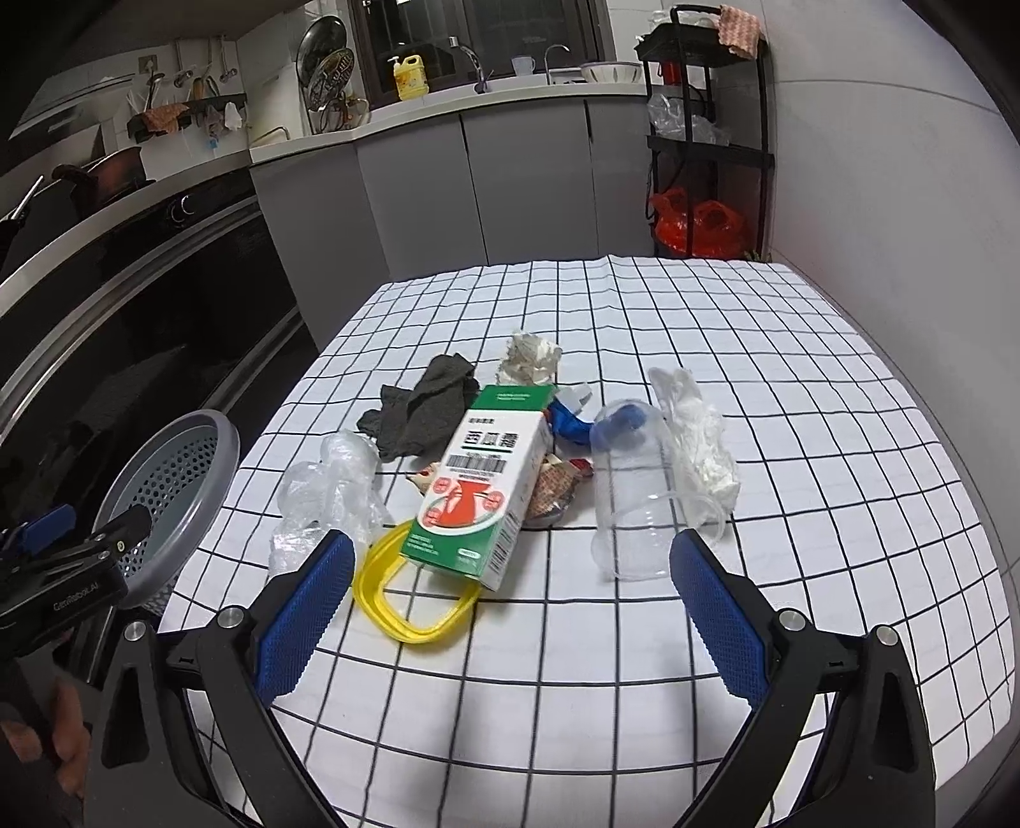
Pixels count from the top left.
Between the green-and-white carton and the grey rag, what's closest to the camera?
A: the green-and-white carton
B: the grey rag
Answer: A
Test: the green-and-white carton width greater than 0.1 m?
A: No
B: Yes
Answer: A
